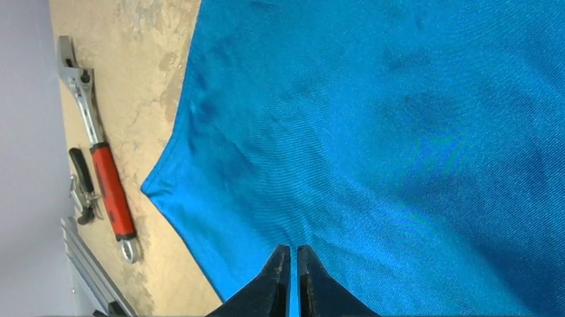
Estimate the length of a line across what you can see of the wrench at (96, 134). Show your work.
Real size: about 25.4 cm
Endpoints: (63, 36), (139, 257)
Apparent size = sqrt((139 - 63)^2 + (257 - 36)^2) = 234 px
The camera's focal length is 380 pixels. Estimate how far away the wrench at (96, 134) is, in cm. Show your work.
Distance from the camera = focal length * real size / apparent size = 380 * 25.4 / 234 = 41.2 cm
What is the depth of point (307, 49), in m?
0.18
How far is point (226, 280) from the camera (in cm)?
27.7
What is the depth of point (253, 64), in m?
0.21
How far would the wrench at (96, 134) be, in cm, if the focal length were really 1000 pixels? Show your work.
Distance from the camera = focal length * real size / apparent size = 1000 * 25.4 / 234 = 108.5 cm
